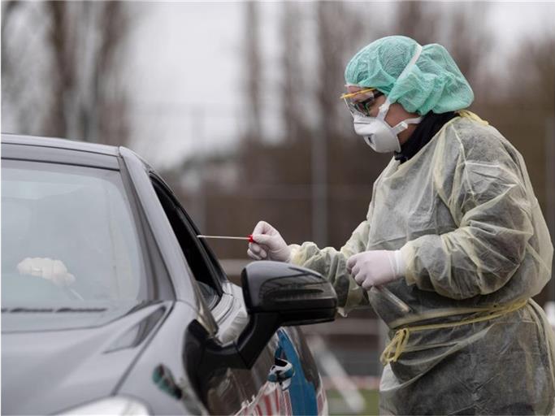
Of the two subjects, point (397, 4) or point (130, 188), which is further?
point (397, 4)

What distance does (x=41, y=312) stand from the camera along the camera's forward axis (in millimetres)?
5121

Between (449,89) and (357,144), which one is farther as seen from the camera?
(357,144)

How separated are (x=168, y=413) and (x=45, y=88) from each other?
36.5 m

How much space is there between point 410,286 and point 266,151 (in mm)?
31632

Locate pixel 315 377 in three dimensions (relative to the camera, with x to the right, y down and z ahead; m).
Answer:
(0.13, 0.59, 7.91)

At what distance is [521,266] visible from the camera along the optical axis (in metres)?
7.19

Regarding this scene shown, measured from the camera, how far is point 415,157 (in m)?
7.64

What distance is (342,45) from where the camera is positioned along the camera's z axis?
139 feet

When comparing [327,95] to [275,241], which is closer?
[275,241]

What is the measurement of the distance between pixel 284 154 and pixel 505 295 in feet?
105

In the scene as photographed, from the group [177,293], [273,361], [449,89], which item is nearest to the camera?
[177,293]

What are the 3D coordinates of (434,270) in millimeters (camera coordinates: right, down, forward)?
(483, 191, 6933)

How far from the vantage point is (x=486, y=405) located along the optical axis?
7.18 meters

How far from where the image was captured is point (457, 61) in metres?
44.7

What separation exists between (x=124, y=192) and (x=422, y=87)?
1714 millimetres

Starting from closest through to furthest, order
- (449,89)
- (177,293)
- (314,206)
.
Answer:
(177,293)
(449,89)
(314,206)

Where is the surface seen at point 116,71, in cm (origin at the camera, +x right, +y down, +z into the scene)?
(-299, -253, 4191)

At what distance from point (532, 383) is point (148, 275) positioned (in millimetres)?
2129

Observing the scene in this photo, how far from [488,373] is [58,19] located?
34589 mm

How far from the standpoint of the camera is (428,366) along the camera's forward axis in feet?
24.2

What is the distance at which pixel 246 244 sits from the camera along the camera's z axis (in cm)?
3834

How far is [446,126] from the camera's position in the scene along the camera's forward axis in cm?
753
